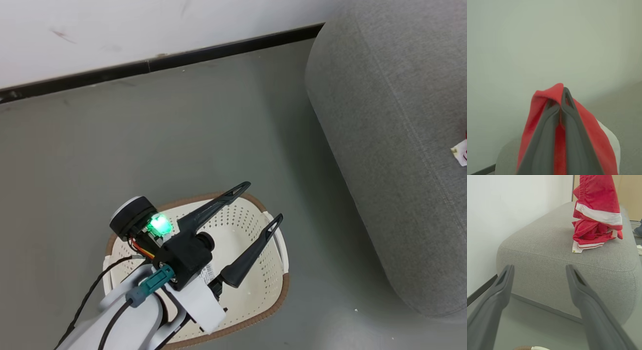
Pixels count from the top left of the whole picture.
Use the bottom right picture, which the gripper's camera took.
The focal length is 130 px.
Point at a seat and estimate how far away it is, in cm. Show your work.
Pixel: (542, 240)
Edge pixels: (497, 253), (641, 268)
Size in pixels = √((641 − 497)² + (268 − 253)²) = 145 px
Physical size ≈ 56.7 cm
Distance from the camera = focal length × physical size / size in pixels = 130 × 56.7 / 145 = 50.8 cm
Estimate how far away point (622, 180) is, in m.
1.66
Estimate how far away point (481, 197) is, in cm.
67.4
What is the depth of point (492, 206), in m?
0.75
